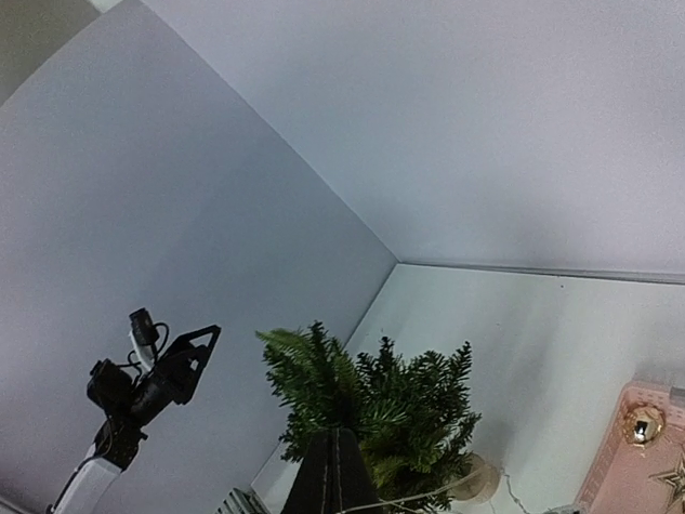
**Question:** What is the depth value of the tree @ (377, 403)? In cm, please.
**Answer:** around 32.2 centimetres

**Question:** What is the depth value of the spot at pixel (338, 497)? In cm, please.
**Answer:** around 6.4 centimetres

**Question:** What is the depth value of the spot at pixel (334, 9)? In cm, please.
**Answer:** around 45.2 centimetres

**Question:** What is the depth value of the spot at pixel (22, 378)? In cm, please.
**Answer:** around 51.5 centimetres

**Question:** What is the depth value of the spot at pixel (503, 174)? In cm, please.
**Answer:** around 54.8 centimetres

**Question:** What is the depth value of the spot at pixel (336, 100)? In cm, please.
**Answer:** around 62.3 centimetres

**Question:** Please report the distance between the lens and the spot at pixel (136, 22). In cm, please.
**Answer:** around 61.0 centimetres

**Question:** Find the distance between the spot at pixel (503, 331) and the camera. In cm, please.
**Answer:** around 63.7 centimetres

